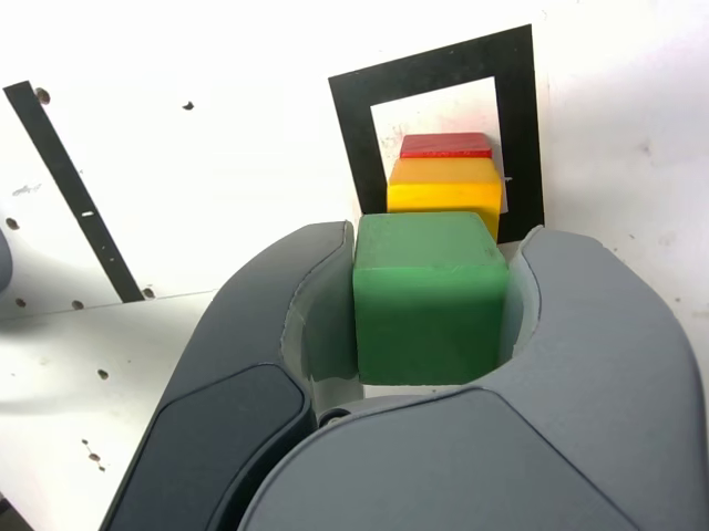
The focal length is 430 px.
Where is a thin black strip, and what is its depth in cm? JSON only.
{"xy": [26, 104], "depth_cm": 25.4}
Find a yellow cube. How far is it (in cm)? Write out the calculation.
Position in the image: (424, 185)
Edges: (392, 173), (500, 201)
Apparent span = √((500 − 392)² + (201 − 173)²) = 112 px
True span ≈ 4.2 cm
Depth = focal length × true span ÷ apparent span = 430 × 4.2 ÷ 112 = 16.1 cm
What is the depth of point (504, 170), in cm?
22.6
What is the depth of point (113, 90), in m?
0.241
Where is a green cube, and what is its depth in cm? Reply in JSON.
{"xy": [429, 281], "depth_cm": 10.5}
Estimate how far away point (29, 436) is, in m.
0.415
